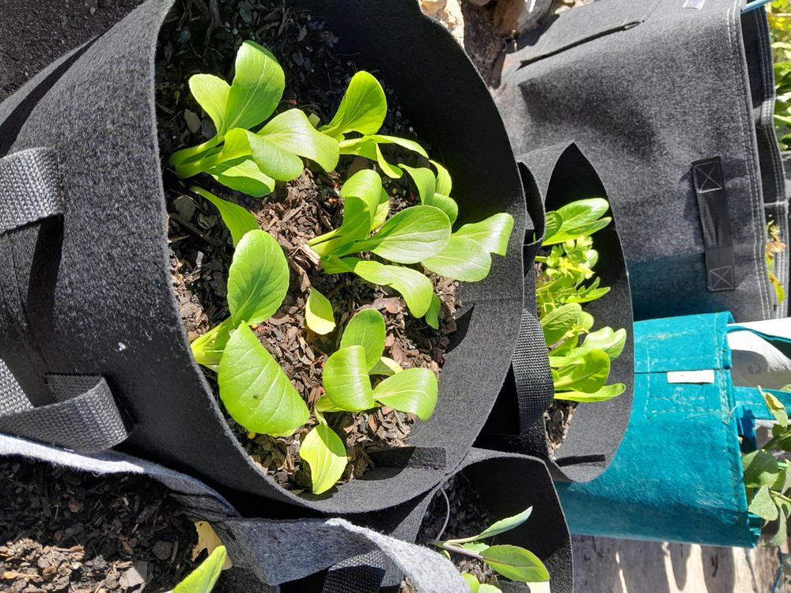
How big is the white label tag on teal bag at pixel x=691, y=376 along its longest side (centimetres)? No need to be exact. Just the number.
5
